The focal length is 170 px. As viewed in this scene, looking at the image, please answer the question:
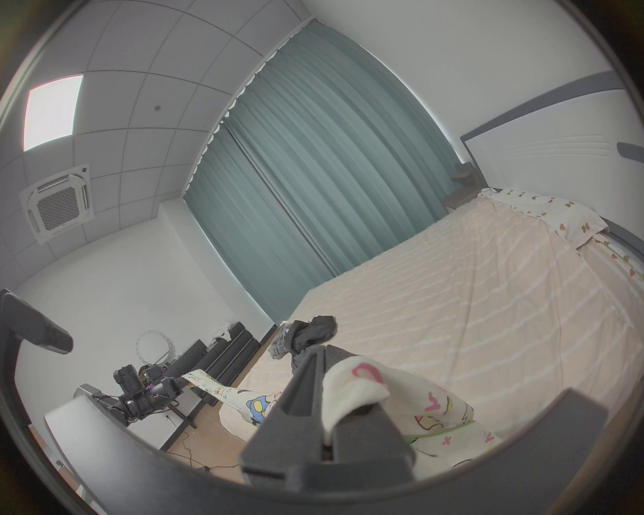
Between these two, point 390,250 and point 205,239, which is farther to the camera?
point 205,239

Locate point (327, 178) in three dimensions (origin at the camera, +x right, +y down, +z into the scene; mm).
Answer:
(52, -803, 1682)

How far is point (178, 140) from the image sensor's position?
1536mm

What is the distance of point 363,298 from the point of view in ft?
3.346

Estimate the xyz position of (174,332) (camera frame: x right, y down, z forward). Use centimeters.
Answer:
(-211.6, 108.0, 192.4)

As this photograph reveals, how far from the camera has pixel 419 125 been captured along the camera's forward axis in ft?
3.938

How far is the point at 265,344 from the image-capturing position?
2553mm

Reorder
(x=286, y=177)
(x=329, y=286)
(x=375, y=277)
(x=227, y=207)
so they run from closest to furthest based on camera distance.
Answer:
1. (x=375, y=277)
2. (x=329, y=286)
3. (x=286, y=177)
4. (x=227, y=207)

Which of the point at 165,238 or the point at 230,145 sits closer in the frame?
the point at 230,145

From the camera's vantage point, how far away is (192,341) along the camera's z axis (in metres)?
2.063

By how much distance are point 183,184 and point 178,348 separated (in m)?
2.564

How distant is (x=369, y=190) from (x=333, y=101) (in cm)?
96.5

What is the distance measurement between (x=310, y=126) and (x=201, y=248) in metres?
2.413

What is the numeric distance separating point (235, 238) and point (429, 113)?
2763 mm

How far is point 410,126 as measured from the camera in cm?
123.2

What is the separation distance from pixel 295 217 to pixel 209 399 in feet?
8.269

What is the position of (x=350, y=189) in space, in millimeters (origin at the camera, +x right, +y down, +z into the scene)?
(282, -676, 1653)

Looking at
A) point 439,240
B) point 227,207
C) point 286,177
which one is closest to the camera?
point 439,240

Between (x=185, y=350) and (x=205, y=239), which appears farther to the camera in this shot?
(x=205, y=239)

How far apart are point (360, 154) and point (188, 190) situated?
284.4cm

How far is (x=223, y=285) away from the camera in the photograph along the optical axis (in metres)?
2.548

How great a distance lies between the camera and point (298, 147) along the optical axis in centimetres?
164.1

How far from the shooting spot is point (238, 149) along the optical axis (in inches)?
73.03
